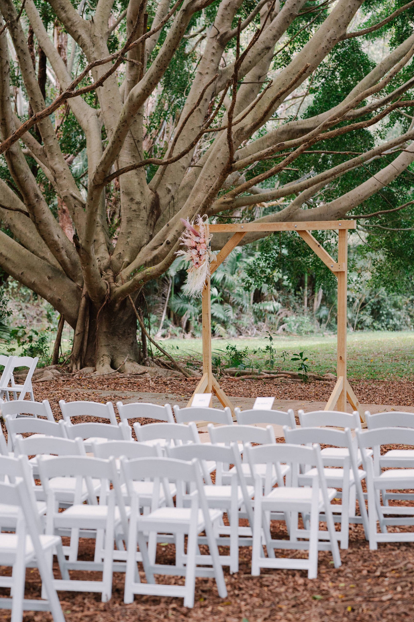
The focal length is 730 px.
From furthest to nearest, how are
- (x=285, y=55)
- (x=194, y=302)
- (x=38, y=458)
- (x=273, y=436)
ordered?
1. (x=194, y=302)
2. (x=285, y=55)
3. (x=273, y=436)
4. (x=38, y=458)

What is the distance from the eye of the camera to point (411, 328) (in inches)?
1470

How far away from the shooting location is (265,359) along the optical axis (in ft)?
65.2

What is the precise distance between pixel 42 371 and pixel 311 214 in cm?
590

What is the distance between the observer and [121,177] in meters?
14.1

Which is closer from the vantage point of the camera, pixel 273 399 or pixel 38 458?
pixel 38 458

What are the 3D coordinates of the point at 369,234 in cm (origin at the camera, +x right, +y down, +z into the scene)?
(392, -184, 1750)

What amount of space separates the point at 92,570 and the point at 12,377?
6.94 meters

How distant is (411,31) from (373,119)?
787 centimetres

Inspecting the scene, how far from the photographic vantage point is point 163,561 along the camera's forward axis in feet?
15.3

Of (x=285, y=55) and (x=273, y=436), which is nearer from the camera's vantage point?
(x=273, y=436)

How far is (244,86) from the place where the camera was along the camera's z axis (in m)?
12.4

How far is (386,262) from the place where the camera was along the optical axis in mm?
16578

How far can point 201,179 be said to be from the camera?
36.4ft

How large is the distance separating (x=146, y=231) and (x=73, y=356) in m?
2.86

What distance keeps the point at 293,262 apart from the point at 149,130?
14.2 ft

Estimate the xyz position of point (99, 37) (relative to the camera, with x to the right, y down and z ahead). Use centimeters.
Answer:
(-186, -473, 1261)

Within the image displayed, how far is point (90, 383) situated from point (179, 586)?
9.13m

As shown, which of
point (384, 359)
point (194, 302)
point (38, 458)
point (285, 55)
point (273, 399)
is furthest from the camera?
point (194, 302)

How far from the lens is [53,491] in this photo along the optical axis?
446 cm

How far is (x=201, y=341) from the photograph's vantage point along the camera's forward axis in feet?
98.0

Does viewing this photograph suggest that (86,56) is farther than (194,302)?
No

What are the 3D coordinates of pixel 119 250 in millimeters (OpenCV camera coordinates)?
(-1666, -1151, 13898)
